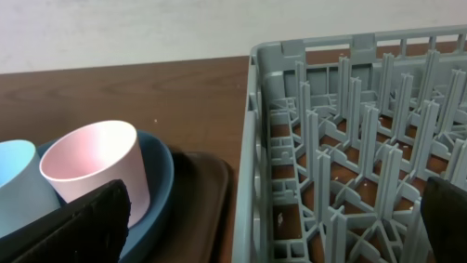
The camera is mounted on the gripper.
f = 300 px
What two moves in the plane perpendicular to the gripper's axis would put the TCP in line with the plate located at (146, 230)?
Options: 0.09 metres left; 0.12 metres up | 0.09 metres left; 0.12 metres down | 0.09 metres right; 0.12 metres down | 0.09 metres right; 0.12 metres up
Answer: 0.09 metres left; 0.12 metres down
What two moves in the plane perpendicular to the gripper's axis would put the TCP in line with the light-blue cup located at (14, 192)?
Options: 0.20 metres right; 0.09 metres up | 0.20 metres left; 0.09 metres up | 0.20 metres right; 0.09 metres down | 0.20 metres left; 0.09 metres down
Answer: 0.20 metres left; 0.09 metres down
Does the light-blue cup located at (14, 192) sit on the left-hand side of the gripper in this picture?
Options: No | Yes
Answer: Yes
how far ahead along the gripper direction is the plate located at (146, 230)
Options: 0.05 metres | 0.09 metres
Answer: 0.09 metres
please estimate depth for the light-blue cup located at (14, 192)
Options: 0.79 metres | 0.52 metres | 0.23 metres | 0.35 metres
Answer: 0.23 metres
